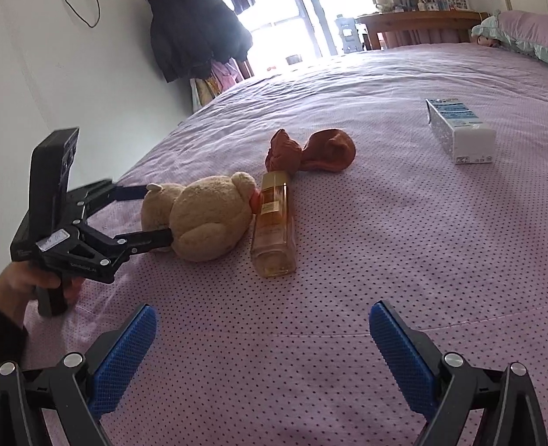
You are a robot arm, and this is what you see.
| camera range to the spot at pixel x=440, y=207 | 19.2 centimetres |
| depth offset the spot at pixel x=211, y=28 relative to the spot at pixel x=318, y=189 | 142.6 centimetres |
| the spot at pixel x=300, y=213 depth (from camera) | 24.3 centimetres |
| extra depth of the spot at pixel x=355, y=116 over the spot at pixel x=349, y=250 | 20.3 centimetres |
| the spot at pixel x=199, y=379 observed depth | 14.5 centimetres |
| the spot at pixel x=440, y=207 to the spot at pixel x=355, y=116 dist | 25.7 centimetres |
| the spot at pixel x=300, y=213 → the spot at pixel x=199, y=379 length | 16.2 centimetres |
